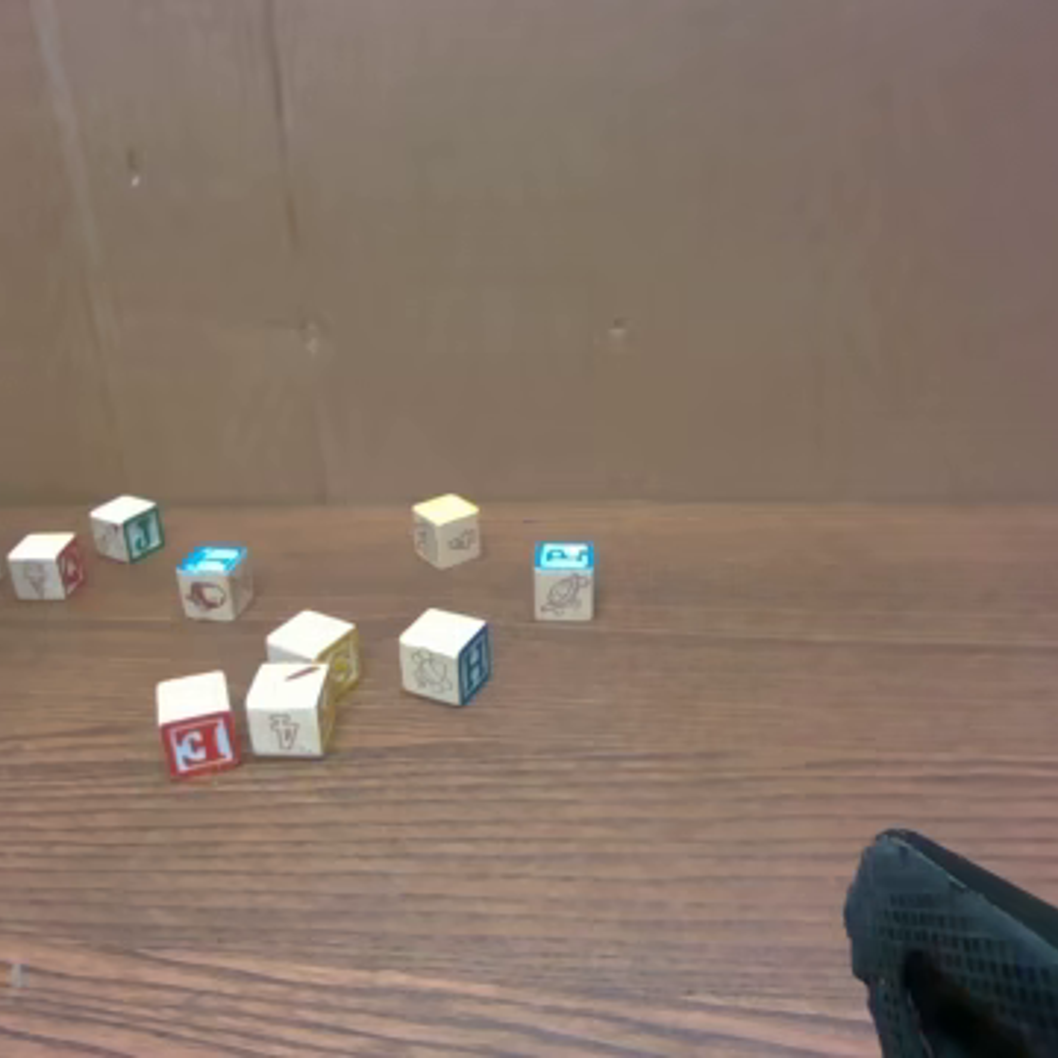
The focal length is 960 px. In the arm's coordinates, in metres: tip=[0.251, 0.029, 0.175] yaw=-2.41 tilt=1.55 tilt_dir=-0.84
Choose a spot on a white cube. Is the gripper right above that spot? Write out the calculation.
White cube: at (292, 706)
Spot straight below the gripper: below the image
Offset right in the image ≈ -0.056 m
Offset up in the image ≈ 0.253 m
Image right, in the arm's axes = (cos(yaw), sin(yaw)) = (cos(-2.41), sin(-2.41)) = (-0.744, -0.668)
Image up, in the arm's axes = (-sin(yaw), cos(yaw)) = (0.668, -0.744)
Move = offset right × image right + offset up × image up = -0.056 × (-0.744, -0.668) + 0.253 × (0.668, -0.744) = (0.211, -0.151) m
Goal = tip + move = (0.251, 0.029) + (0.211, -0.151) = (0.462, -0.122) m
Length of the move = √(0.211² + (-0.151)²) = 0.259 m
Lined up (within 0.02 m)? 0.259 ≥ 0.02, so no
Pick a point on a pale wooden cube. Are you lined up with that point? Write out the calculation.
Pale wooden cube: at (448, 636)
Spot straight below the gripper: below the image
Offset right in the image ≈ 0.010 m
Offset up in the image ≈ 0.299 m
Image right, in the arm's axes = (cos(yaw), sin(yaw)) = (cos(-2.41), sin(-2.41)) = (-0.744, -0.668)
Image up, in the arm's axes = (-sin(yaw), cos(yaw)) = (0.668, -0.744)
Move = offset right × image right + offset up × image up = 0.010 × (-0.744, -0.668) + 0.299 × (0.668, -0.744) = (0.192, -0.229) m
Goal = tip + move = (0.251, 0.029) + (0.192, -0.229) = (0.443, -0.200) m
Length of the move = √(0.192² + (-0.229)²) = 0.299 m
Lined up (within 0.02 m)? 0.299 ≥ 0.02, so no
